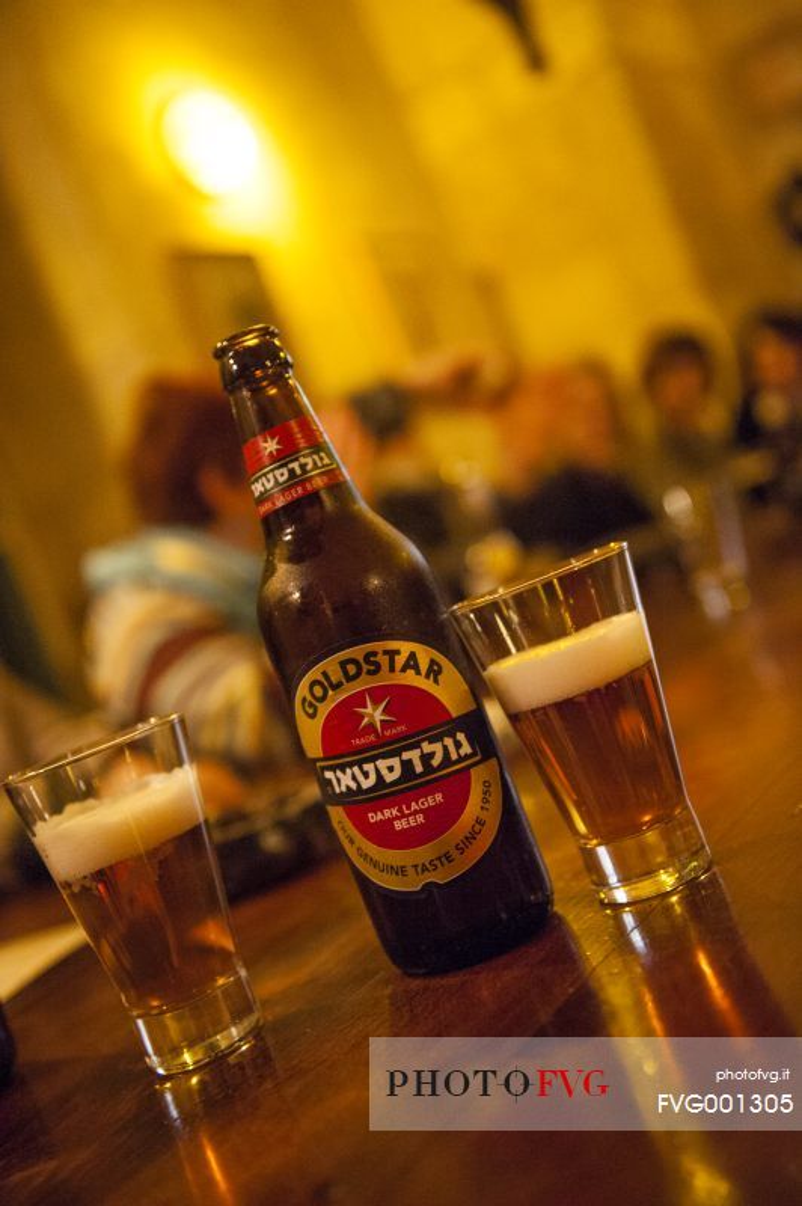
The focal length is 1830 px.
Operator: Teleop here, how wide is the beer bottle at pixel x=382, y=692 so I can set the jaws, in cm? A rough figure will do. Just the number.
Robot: 7
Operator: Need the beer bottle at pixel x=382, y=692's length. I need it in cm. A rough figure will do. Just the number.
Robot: 26
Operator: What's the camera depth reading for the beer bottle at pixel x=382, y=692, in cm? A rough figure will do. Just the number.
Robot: 69
